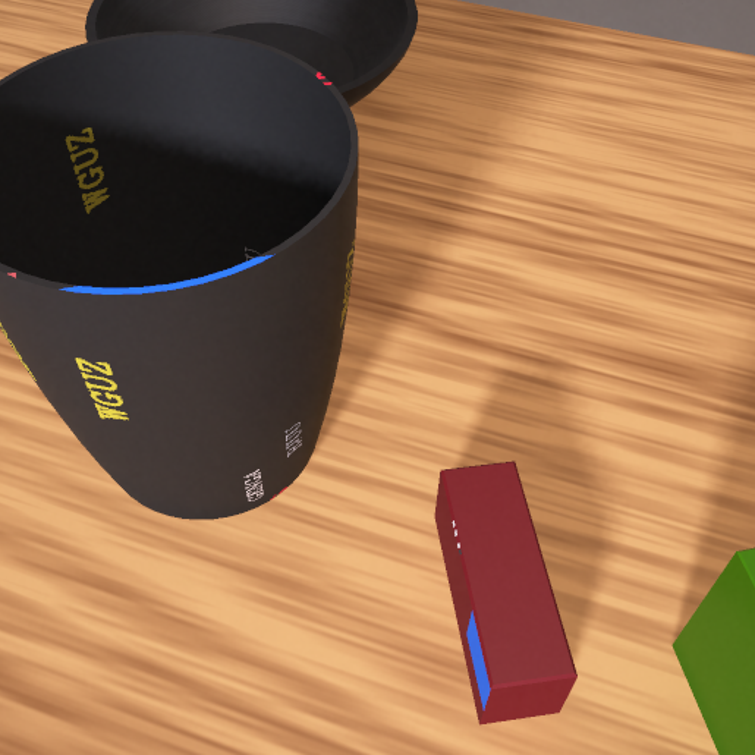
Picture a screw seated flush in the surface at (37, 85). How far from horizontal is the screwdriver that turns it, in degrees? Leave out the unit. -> 1
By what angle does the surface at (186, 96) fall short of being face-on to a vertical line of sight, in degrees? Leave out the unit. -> 87
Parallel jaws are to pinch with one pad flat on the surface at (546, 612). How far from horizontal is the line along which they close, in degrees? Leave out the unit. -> 90
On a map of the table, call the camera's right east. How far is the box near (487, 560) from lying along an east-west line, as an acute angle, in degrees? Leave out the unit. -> 81
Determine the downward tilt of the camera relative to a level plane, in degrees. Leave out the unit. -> 52
